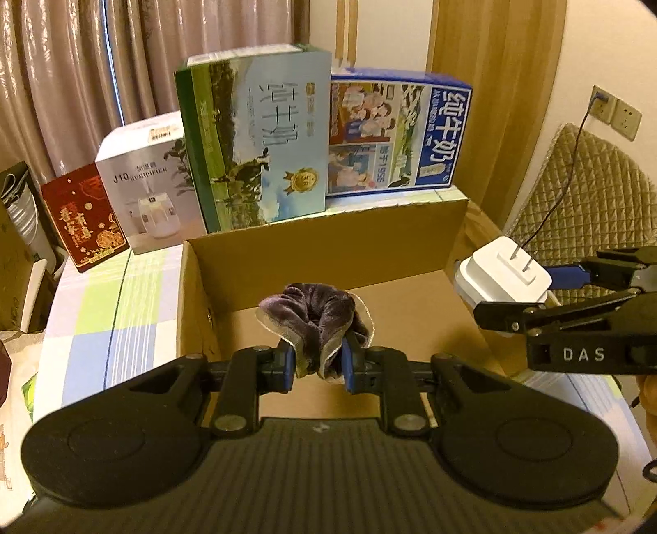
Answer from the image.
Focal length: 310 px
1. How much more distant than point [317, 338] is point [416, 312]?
approx. 0.256 metres
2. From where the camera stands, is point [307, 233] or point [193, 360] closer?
point [193, 360]
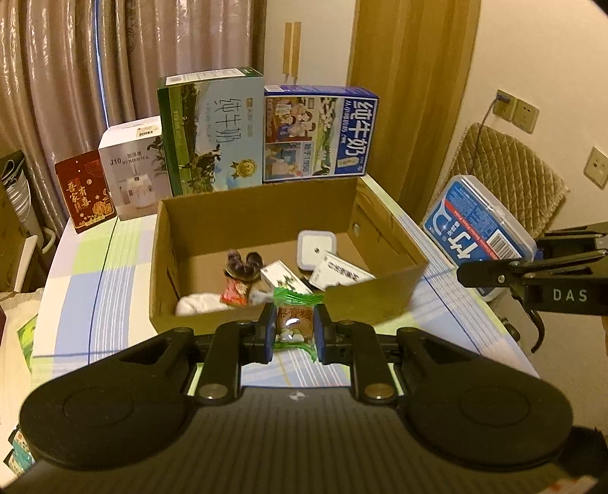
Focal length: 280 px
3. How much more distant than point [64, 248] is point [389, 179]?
approx. 0.487 metres
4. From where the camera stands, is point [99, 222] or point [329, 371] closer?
point [329, 371]
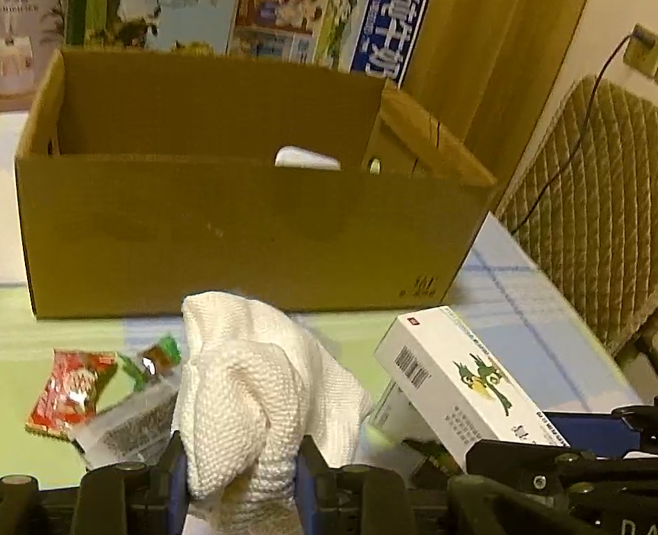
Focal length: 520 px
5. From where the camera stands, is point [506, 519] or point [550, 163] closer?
point [506, 519]
